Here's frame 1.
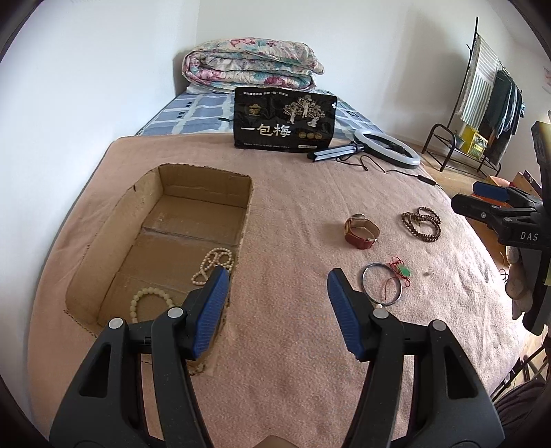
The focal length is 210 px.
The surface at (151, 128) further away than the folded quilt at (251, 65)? nope
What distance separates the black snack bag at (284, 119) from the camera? about 0.447 meters
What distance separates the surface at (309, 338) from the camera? about 0.207 meters
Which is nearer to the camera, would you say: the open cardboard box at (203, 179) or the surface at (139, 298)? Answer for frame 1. the surface at (139, 298)
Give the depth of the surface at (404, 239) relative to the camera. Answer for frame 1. about 0.335 meters
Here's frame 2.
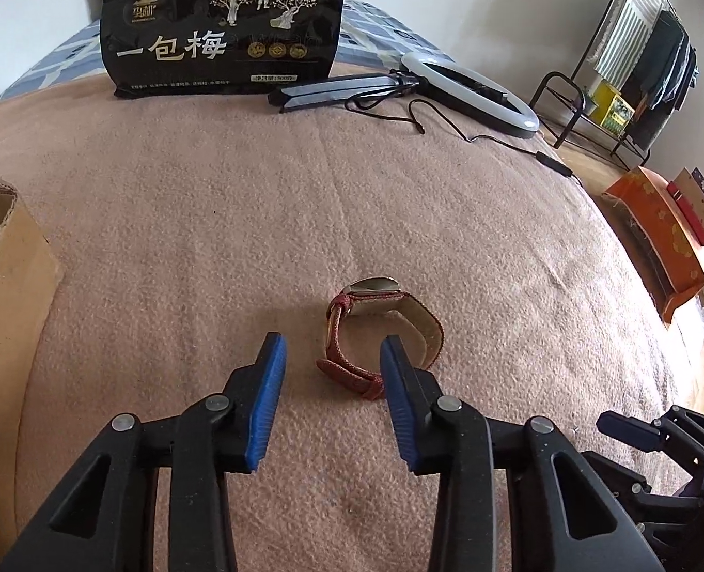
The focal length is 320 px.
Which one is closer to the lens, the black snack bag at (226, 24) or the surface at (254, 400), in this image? the surface at (254, 400)
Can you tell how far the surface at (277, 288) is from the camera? about 0.164 meters
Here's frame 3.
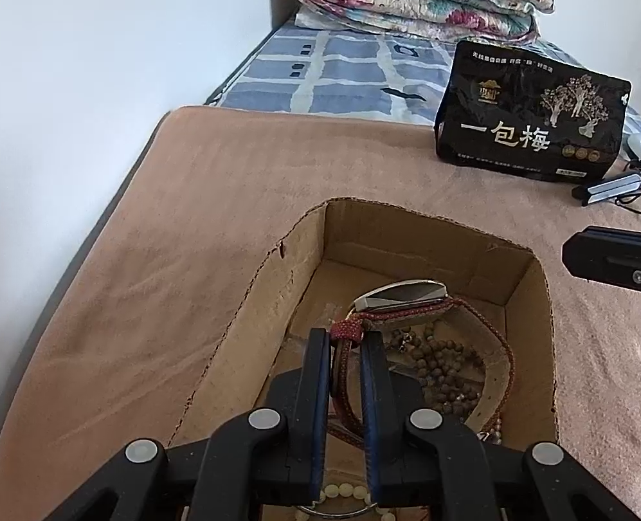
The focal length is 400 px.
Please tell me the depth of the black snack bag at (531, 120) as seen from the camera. about 0.386 meters
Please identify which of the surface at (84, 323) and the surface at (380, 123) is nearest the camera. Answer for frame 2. the surface at (84, 323)
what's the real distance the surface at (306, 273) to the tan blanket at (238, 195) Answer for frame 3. about 0.137 meters
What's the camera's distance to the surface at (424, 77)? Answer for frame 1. about 1.316 meters
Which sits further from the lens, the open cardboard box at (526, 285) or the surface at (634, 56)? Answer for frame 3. the surface at (634, 56)
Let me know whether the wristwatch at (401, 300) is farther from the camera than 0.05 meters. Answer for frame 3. yep
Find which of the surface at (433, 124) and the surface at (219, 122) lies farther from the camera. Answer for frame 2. the surface at (433, 124)
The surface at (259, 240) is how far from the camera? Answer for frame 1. about 0.299 meters
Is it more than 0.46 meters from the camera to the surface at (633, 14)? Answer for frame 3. yep
